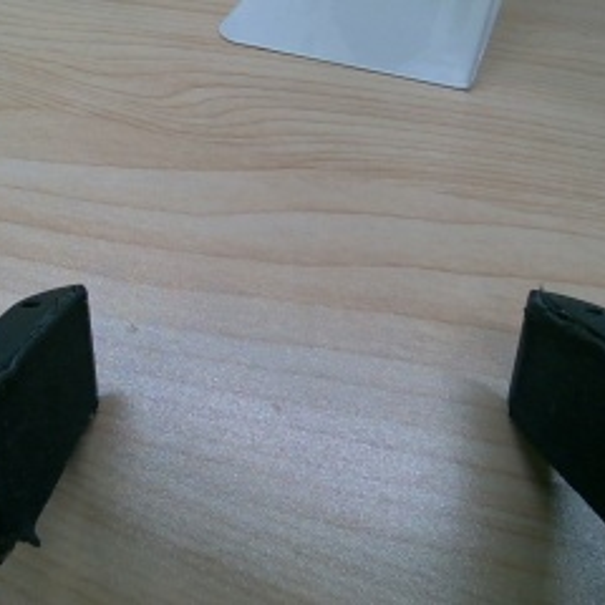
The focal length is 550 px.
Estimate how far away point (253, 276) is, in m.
0.12
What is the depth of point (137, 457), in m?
0.09
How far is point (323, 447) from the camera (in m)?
0.10
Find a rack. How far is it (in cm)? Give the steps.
Location: (369, 39)
Opposite edges: (250, 45), (485, 45)
Span in the image = 485 - 250 = 235 px
True span ≈ 7.6 cm
Distance = focal length × true span / span in the image = 550 × 7.6 / 235 = 17.8 cm
